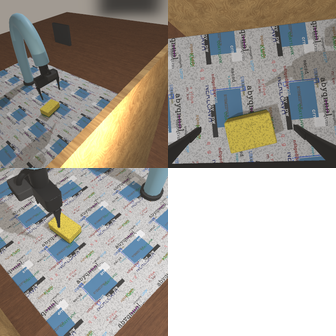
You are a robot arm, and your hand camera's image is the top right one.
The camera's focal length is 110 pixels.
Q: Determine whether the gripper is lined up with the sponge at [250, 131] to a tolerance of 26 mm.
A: No.
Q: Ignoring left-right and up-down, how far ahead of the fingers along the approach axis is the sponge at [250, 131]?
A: 4 in.
